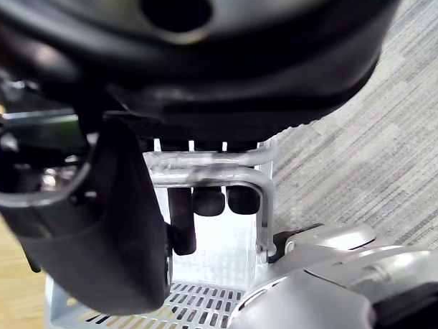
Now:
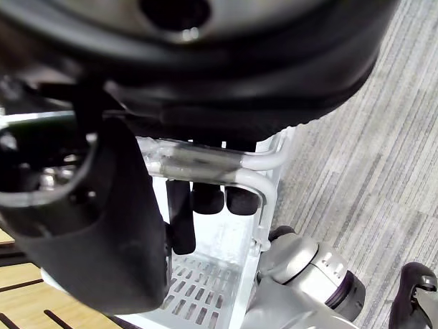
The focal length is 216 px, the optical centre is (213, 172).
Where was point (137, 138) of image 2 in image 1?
moved
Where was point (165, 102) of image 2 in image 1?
on the gripper
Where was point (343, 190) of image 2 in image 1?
[400, 217]
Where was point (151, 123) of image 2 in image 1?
on the gripper
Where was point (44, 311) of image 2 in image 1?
hidden
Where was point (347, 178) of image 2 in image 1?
[410, 206]
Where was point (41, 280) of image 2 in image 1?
hidden
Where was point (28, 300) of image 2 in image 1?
hidden
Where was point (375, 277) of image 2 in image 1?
hidden
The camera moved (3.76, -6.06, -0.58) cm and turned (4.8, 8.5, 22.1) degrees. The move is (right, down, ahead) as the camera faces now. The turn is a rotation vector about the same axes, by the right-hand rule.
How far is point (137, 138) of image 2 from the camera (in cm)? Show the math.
Same point in image 1: it moved, so can't triangulate
Estimated depth ≈ 8.2 cm
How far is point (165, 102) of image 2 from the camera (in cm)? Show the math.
Same point in image 1: it moves with the camera, so can't triangulate
Estimated depth ≈ 5.4 cm
